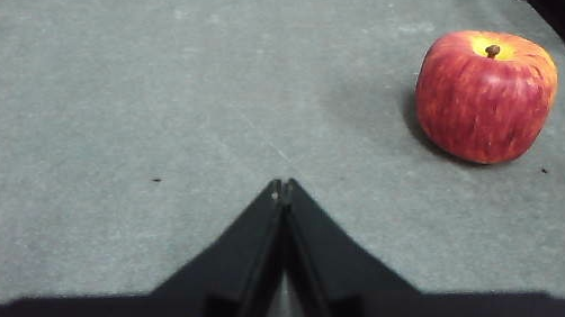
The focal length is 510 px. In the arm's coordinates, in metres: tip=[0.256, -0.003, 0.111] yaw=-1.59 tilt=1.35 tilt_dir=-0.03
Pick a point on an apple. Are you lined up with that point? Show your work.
Apple: pixel (486, 97)
Going straight down, the gripper lands: below the picture
Error right in the picture ≈ 0.106 m
Error up in the picture ≈ 0.121 m
Picture right, in the arm's axes = (cos(yaw), sin(yaw)) = (cos(-1.59), sin(-1.59)) = (-0.019, -1.000)
Picture up, in the arm's axes = (-sin(yaw), cos(yaw)) = (1.000, -0.019)
Move = error right × picture right + error up × picture up = 0.106 × (-0.019, -1.000) + 0.121 × (1.000, -0.019) = (0.119, -0.108) m
Target = tip + move = (0.256, -0.003) + (0.119, -0.108) = (0.375, -0.111) m
Length of the move = √(0.119² + (-0.108)²) = 0.161 m
Lined up (within 0.02 m)? 0.161 ≥ 0.02, so no
